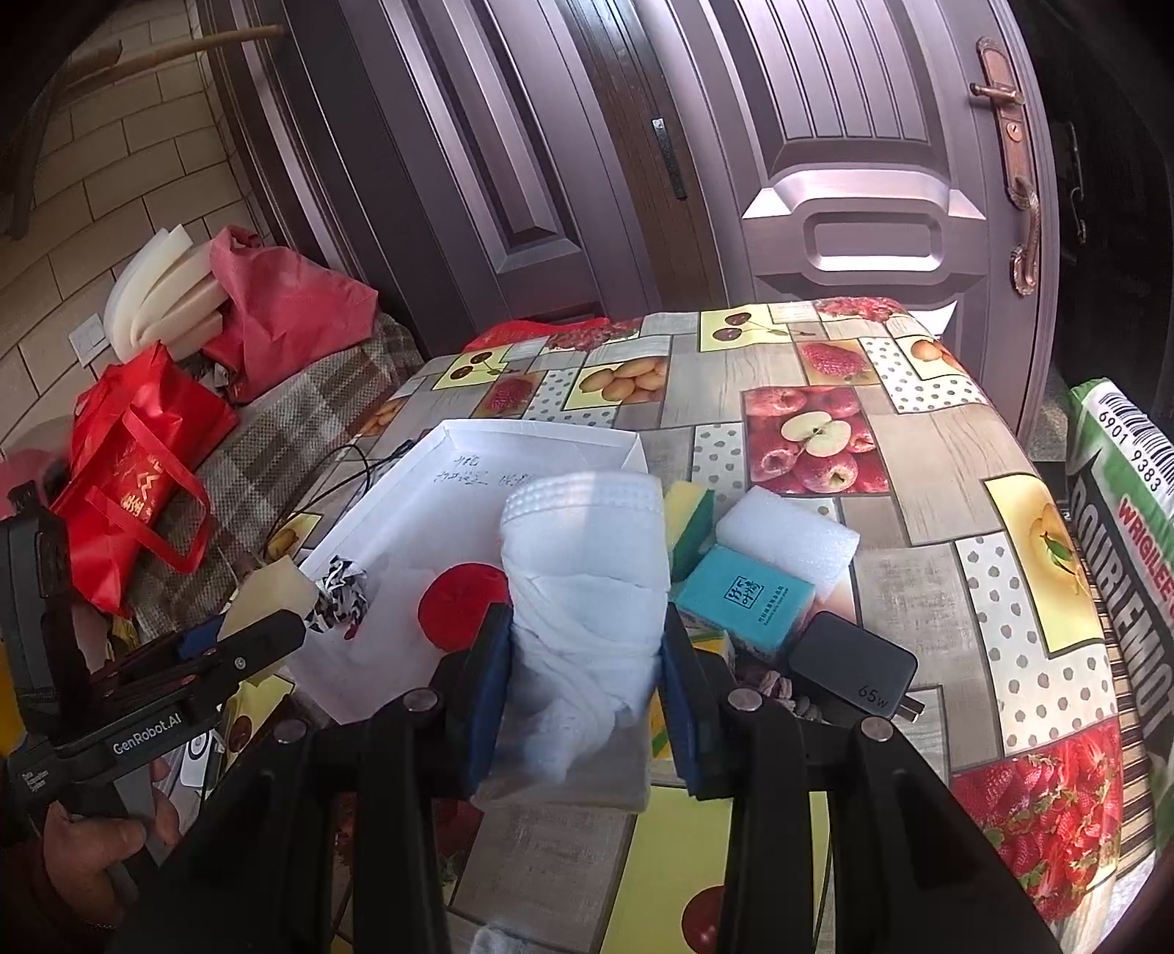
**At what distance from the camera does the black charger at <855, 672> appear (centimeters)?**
18.1 cm.

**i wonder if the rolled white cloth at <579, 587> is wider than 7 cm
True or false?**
False.

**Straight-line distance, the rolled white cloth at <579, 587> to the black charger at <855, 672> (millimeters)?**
172 mm.

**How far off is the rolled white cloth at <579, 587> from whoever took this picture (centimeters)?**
9.8 cm.

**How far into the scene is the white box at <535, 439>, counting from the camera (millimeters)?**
446 mm.

